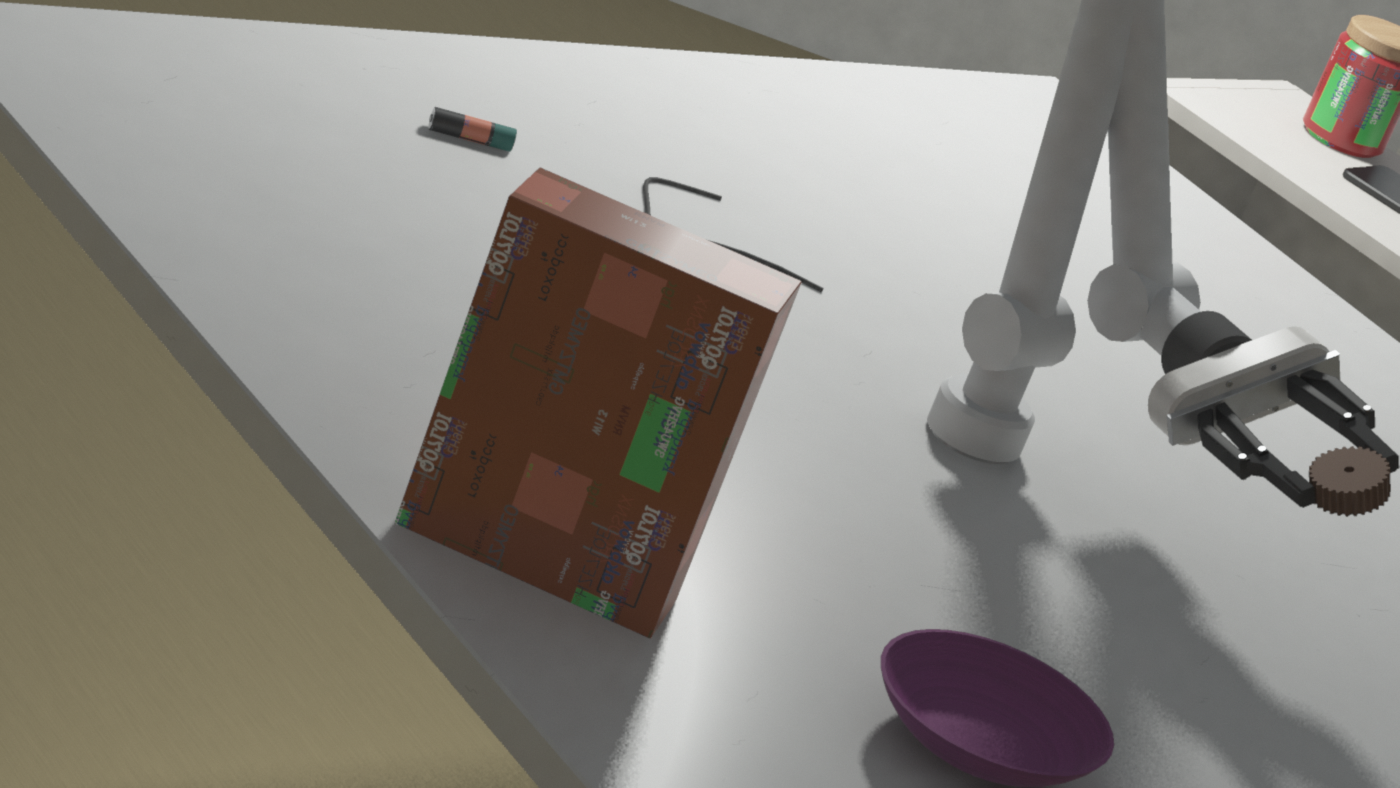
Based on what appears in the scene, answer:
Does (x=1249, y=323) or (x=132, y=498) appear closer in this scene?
(x=1249, y=323)

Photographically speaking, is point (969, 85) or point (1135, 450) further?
point (969, 85)

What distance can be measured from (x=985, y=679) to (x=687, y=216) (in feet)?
2.102

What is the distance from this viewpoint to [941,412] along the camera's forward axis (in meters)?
2.465

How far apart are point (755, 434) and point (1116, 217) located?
0.977ft

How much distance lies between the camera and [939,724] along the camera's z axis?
210.2 centimetres

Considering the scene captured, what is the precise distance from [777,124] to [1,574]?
878 mm

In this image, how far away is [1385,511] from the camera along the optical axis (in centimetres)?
263.3

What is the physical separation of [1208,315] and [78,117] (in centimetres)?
79.7

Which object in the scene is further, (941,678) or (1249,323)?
(1249,323)

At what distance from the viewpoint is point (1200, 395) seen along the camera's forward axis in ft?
7.670

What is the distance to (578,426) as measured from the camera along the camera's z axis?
80.53 inches

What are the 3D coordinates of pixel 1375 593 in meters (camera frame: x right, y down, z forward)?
(0.480, 0.142, 2.495)

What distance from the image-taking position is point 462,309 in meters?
2.395

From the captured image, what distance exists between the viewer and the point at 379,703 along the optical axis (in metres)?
3.278

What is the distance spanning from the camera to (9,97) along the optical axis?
2.448 meters

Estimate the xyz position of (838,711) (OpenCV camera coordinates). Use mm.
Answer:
(82, 188, 2082)
